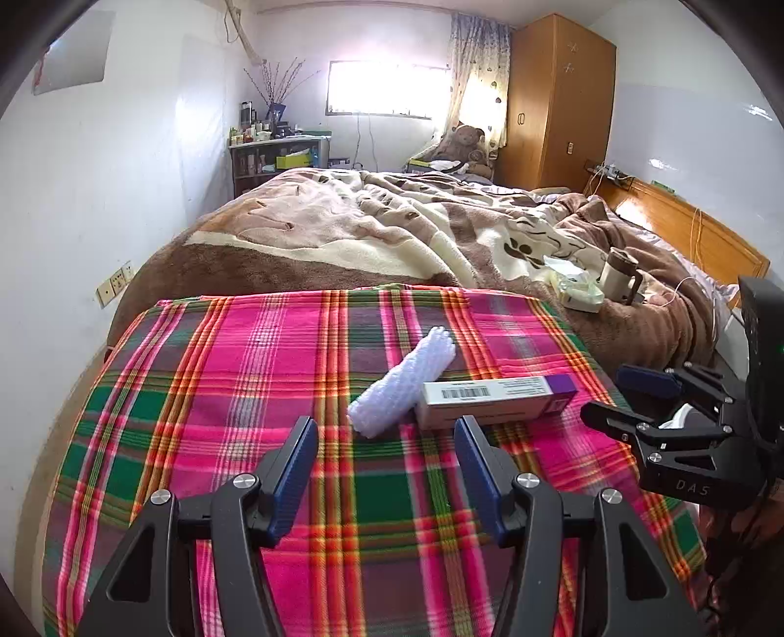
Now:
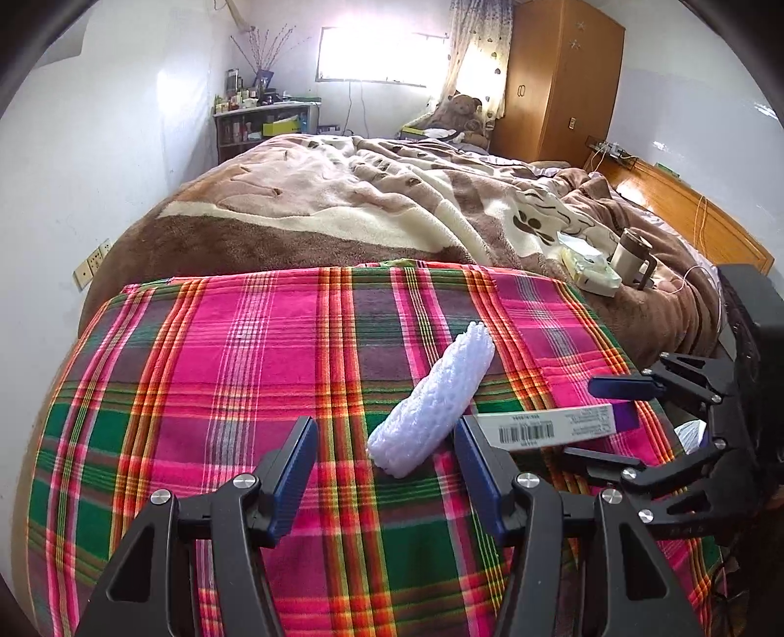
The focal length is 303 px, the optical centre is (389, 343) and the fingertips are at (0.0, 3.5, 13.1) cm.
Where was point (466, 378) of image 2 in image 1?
[426, 367]
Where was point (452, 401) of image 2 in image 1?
[412, 383]
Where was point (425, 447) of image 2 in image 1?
[389, 413]
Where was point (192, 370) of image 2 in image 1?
[220, 362]
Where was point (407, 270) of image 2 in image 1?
[394, 291]
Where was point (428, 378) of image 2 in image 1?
[396, 367]
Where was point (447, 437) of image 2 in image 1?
[410, 410]
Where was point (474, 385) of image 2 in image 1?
[433, 374]
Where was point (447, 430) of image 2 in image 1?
[409, 404]
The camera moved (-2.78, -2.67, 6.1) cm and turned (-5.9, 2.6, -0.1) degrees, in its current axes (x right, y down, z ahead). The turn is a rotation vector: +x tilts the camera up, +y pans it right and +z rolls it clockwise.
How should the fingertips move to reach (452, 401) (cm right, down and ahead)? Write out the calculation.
Same point in image 1: (412, 383)
Lens distortion: small
Without the rotation = (412, 383) rotated by (5.9, -2.6, 0.1) degrees = (398, 352)
Parallax in x = 398 - 452 = -54 px
Pixels from centre = 398 - 389 = 9 px
Depth = (focal length · move right - pixels from centre · move ahead) / parallax = (303 · (-2.78) - 9 · 6.1) / (-54) = (-842.34 - 54.9) / (-54) = -897.24 / (-54) = 16.6 cm
Right of the camera = (x - centre x) · depth / focal length = (452 - 389) · 16.6 / 303 = 3.5 cm
Down from the camera = (y - centre y) · depth / focal length = (401 - 343) · 16.6 / 303 = 3.2 cm
Offset = (right, down, depth) - fingertips = (3.5, 3.2, 16.6) - (0.0, 3.5, 13.1) = (3.5, -0.3, 3.5) cm
If I closed now, would that point be between the fingertips? no
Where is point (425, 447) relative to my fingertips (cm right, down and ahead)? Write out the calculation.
Same point in image 1: (389, 413)
Lens distortion: small
Without the rotation = (389, 413) rotated by (5.9, -2.6, 0.1) degrees = (375, 381)
Parallax in y = 381 - 447 = -66 px
Pixels from centre = 381 - 343 = 38 px
Depth = (focal length · move down - pixels from centre · move ahead) / parallax = (303 · (-2.67) - 38 · 6.1) / (-66) = (-809.01 - 231.8) / (-66) = -1040.81 / (-66) = 15.8 cm
Right of the camera ≈ 2.0 cm
Down from the camera ≈ 5.7 cm
Offset = (right, down, depth) - fingertips = (2.0, 5.7, 15.8) - (0.0, 3.5, 13.1) = (2.0, 2.2, 2.7) cm
If I closed now, would that point be between the fingertips? no
